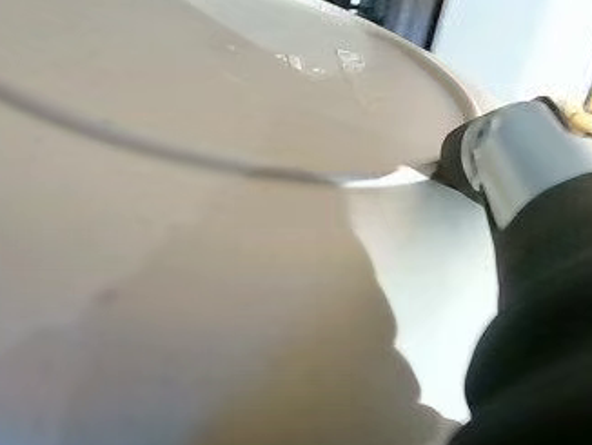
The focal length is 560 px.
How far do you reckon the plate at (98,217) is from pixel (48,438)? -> 0.031 m.
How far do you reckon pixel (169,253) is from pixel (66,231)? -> 0.015 m.
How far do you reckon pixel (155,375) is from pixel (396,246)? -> 0.045 m.
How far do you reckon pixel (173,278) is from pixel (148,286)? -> 0.004 m.
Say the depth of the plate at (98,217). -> 0.087 m.
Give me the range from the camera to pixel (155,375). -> 0.077 m.
